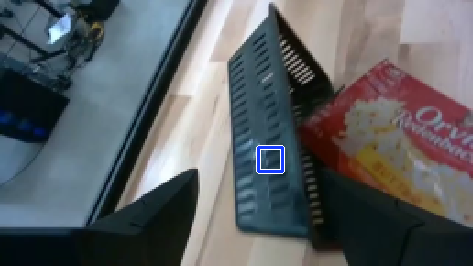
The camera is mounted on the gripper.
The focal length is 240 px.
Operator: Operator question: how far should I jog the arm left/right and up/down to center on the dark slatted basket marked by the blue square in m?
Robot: Adjust 0.006 m right and 0.000 m up.
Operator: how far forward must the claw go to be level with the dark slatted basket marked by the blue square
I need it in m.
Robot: 0.018 m forward.
